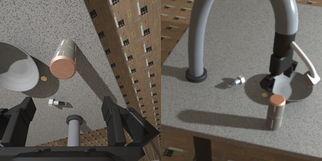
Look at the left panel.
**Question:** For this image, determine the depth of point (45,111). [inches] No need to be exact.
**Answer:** 19 in

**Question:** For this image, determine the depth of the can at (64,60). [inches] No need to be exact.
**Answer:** 7 in

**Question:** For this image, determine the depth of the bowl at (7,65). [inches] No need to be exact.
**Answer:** 12 in

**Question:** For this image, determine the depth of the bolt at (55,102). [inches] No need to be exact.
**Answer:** 16 in

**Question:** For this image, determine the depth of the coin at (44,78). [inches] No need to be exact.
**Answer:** 14 in

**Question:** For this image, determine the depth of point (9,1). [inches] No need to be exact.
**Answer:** 9 in

